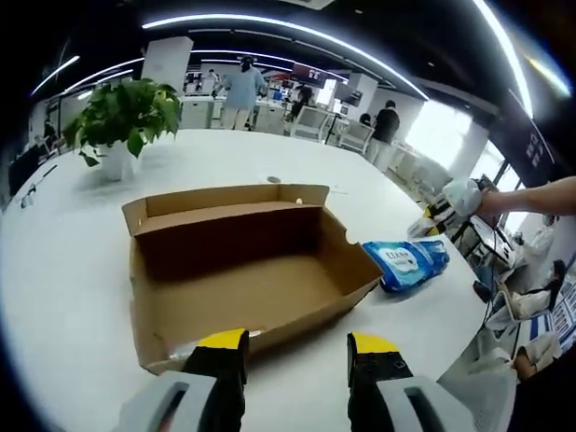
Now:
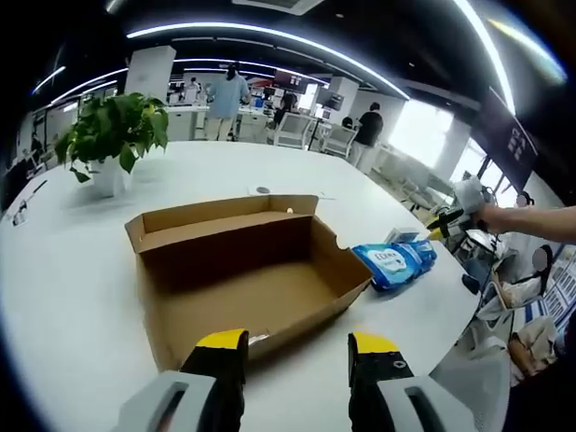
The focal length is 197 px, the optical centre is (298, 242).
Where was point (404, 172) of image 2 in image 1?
[421, 172]
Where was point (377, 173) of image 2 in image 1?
[394, 172]
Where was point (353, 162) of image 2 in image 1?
[370, 159]
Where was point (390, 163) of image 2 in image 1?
[407, 163]
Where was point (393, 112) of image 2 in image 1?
[412, 111]
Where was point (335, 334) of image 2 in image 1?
[339, 334]
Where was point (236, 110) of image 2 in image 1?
[253, 102]
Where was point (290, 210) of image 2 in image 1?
[299, 200]
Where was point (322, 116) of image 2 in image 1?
[340, 111]
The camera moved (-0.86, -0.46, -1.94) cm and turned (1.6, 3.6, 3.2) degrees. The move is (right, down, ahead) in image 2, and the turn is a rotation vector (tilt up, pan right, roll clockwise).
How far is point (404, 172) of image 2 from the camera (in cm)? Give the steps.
Match in image 1: (421, 172)
Lens distortion: too large to triangulate
Depth ≈ 354.7 cm
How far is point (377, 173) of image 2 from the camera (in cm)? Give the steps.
Match in image 1: (394, 172)
Lens distortion: too large to triangulate
Depth ≈ 405.0 cm
